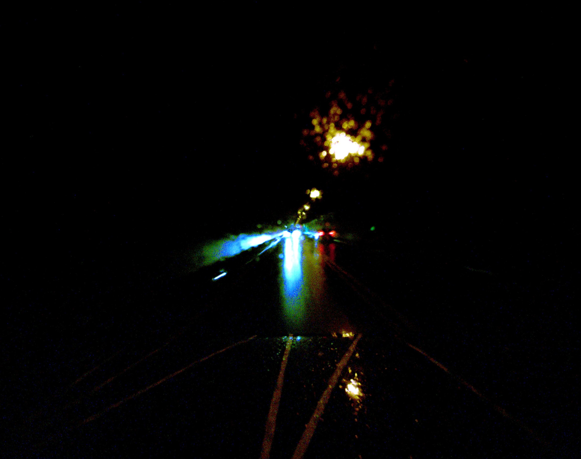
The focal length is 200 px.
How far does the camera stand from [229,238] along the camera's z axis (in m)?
11.3

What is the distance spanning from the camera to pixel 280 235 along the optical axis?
2010 inches

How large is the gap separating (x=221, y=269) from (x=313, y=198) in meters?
16.1

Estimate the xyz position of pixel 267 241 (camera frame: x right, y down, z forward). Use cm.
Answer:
(-305, 121, 2581)

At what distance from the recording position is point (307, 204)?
2794cm

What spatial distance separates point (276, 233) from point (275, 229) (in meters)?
2.27

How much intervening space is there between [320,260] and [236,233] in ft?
18.5

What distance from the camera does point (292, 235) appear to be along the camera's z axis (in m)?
37.2

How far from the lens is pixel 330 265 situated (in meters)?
8.97

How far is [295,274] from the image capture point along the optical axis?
24.4 ft

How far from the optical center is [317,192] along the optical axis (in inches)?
762

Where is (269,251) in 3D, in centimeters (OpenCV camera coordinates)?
(-173, 150, 1563)

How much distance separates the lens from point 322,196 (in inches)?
908

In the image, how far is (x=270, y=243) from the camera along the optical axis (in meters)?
21.8

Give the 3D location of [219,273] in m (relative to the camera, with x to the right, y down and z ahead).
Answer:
(-2.57, 1.50, 7.28)
